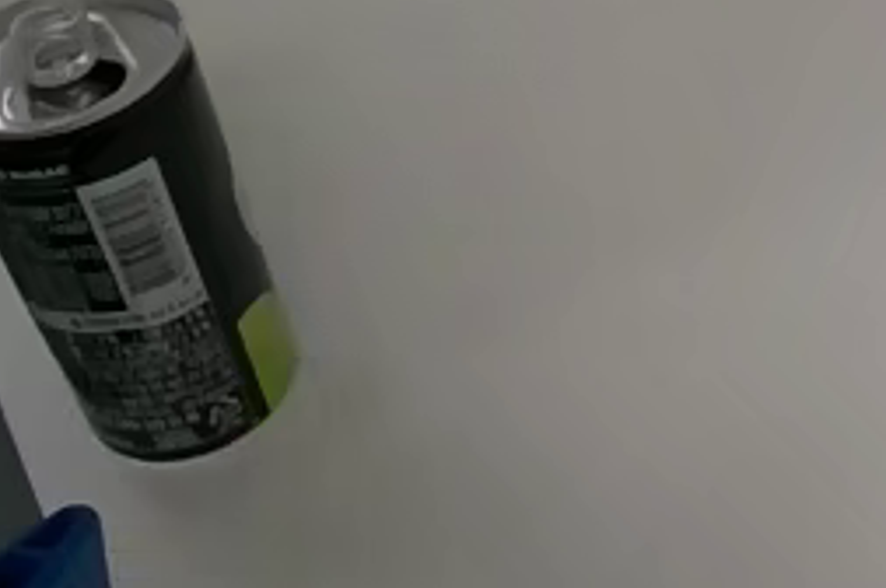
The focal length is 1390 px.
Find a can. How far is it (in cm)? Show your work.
Location: (99, 159)
Edge pixels: (8, 262), (234, 186)
Apparent size = √((234 - 8)² + (262 - 186)²) = 238 px
True size ≈ 4.8 cm
Depth = focal length · true size / apparent size = 1390 · 4.8 / 238 = 28.0 cm
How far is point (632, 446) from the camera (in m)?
0.32
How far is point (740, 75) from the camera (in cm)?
42.4
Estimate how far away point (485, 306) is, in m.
0.36
